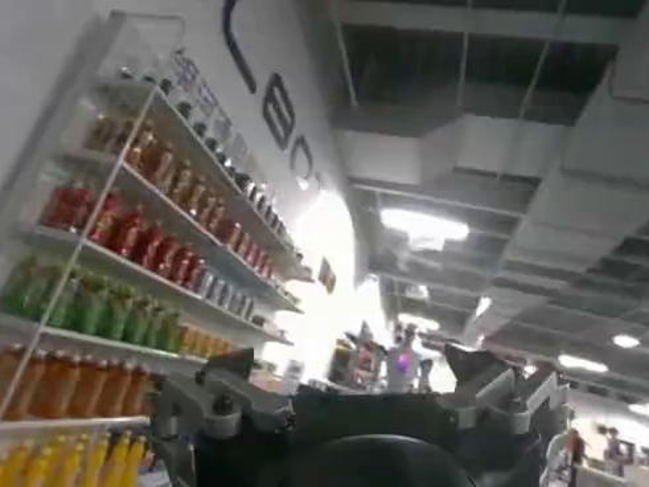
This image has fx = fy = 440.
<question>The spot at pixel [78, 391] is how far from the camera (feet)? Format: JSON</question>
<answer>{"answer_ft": 5.4}</answer>
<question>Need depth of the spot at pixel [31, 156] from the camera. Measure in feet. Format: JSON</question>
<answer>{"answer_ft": 5.3}</answer>
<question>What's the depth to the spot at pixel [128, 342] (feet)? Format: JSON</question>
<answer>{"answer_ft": 6.2}</answer>
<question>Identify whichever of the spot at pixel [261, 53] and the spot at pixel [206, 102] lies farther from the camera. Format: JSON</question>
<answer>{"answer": "spot at pixel [261, 53]"}</answer>
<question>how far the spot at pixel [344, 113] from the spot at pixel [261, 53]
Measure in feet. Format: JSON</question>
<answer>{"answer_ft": 6.6}</answer>
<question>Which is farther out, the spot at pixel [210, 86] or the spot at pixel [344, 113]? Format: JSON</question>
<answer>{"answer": "spot at pixel [344, 113]"}</answer>
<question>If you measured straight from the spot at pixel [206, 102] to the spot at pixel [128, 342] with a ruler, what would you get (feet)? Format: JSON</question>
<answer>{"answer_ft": 4.9}</answer>
